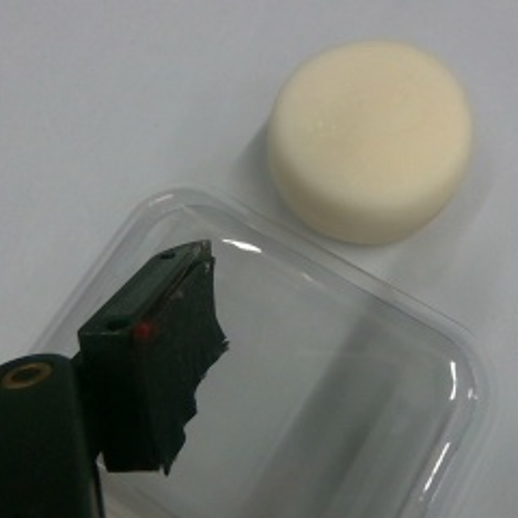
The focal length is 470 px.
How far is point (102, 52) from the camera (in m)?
0.202
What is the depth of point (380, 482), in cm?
14.9
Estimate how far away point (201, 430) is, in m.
0.156
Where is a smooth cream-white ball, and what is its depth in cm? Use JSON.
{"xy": [370, 115], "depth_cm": 14.7}
